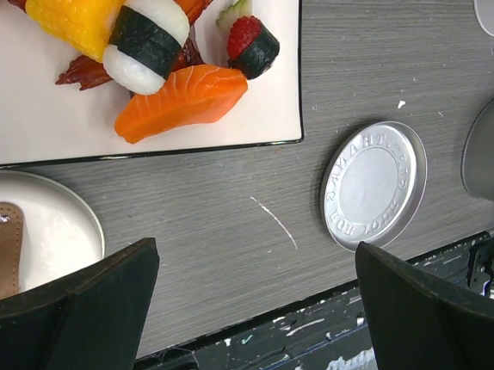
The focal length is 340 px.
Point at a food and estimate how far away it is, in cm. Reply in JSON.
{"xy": [200, 94], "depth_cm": 19.5}
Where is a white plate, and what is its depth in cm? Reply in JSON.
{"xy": [40, 120], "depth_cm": 19.4}
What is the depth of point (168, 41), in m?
0.16
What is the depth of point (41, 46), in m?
0.19
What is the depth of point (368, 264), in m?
0.13
